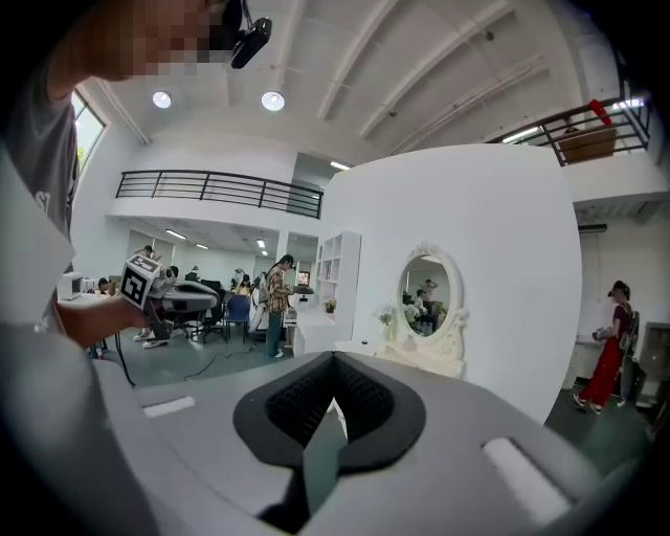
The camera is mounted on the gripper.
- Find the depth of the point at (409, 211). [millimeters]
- 1234 millimeters
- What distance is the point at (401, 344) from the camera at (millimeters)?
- 1049 millimeters
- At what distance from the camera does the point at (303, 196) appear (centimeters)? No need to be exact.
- 399 centimeters
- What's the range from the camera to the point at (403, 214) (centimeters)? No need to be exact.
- 130 centimeters
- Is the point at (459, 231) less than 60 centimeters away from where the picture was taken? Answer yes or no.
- No
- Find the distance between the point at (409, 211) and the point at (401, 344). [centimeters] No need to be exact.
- 108 centimeters
